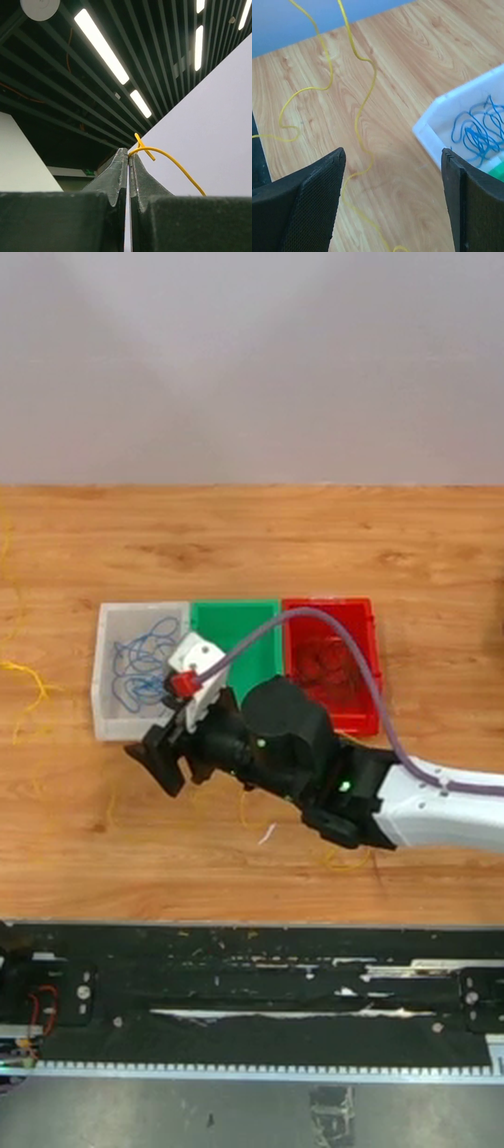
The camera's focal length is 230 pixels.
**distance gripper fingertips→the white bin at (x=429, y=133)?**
Estimated at 191mm.

